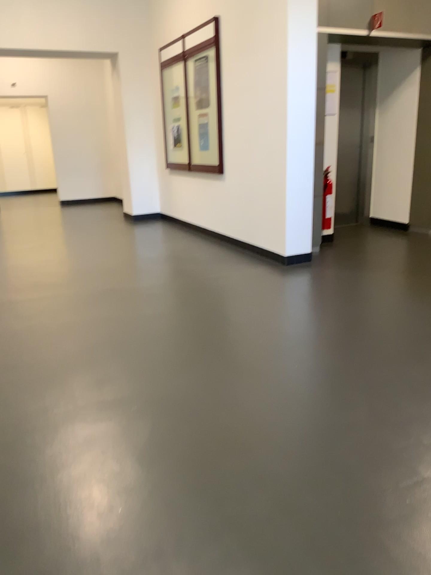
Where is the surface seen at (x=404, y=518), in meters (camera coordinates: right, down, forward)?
(0.60, 0.75, 1.51)

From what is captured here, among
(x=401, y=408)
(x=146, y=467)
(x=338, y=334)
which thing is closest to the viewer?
(x=146, y=467)

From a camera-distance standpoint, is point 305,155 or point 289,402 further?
point 305,155

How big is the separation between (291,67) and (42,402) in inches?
132

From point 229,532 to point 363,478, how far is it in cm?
53

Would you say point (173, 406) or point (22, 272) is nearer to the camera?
point (173, 406)

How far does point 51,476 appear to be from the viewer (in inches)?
69.7

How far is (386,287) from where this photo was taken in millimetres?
3822

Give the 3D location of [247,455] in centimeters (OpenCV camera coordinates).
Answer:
(12, 67, 184)

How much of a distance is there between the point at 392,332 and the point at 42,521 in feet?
7.29

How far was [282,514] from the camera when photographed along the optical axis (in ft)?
5.07

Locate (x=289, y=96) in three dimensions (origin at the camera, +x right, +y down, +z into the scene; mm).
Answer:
(652, -1602, 4160)

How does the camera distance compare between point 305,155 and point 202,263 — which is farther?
point 202,263

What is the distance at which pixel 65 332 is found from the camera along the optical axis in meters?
3.15

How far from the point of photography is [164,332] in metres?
3.10

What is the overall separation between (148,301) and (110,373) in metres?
1.19

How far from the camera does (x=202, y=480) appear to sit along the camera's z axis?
172cm

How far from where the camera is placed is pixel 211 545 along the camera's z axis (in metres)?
1.43

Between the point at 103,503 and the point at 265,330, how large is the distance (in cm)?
167

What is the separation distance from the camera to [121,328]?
3.19 meters

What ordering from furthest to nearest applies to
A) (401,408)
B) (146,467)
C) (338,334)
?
(338,334) > (401,408) > (146,467)

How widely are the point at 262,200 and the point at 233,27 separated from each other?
171 cm

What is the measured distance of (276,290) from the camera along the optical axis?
3871 mm
